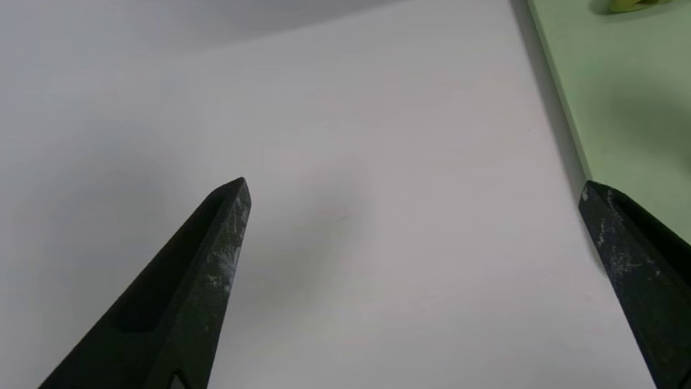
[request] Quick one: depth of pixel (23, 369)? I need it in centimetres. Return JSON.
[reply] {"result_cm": 27.5}
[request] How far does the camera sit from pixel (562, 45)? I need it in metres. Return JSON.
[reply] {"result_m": 0.275}
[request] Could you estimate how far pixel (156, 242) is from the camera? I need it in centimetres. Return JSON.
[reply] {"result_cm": 28.2}
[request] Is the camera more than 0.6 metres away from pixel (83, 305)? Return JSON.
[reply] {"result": false}
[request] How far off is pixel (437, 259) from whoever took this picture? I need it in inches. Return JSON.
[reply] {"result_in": 10.3}
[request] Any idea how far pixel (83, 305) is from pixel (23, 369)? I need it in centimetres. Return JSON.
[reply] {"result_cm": 5.0}
